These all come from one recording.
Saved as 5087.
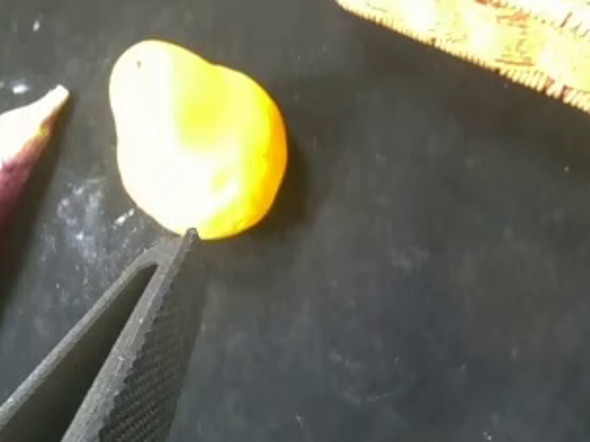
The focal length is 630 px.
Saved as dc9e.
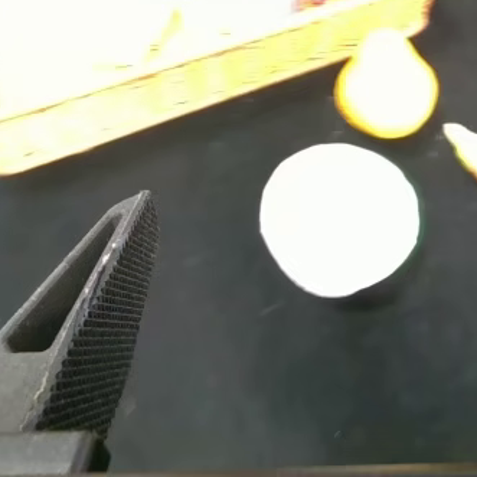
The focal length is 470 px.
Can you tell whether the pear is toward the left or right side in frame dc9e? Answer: Right
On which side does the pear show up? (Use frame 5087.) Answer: Left
